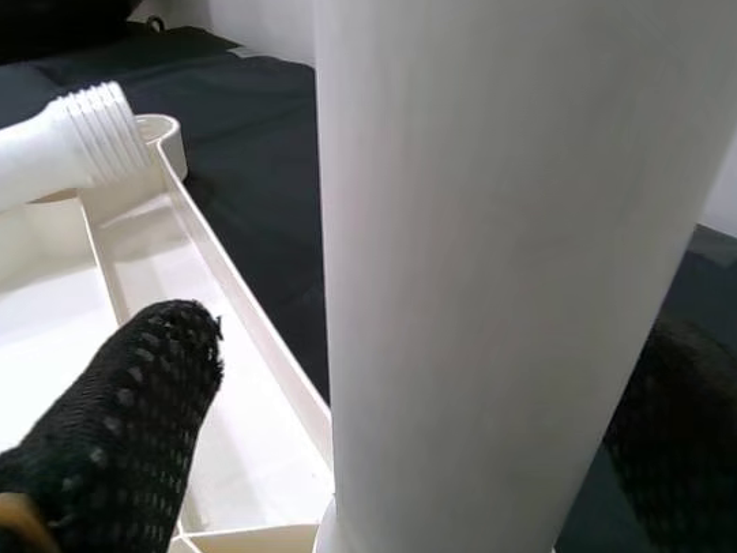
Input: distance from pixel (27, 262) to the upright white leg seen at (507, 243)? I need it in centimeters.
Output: A string stretched from pixel (27, 262) to the upright white leg seen at (507, 243) would measure 24 cm.
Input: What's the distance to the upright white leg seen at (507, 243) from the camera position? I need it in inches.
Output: The z-distance from the camera to the upright white leg seen at (507, 243) is 2 in.
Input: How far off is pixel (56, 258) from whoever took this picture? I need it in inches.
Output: In this image, the depth of pixel (56, 258) is roughly 9 in.
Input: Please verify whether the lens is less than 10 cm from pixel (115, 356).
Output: yes
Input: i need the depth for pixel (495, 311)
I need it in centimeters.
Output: From the lens, pixel (495, 311) is about 5 cm away.
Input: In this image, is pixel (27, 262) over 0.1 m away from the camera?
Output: yes
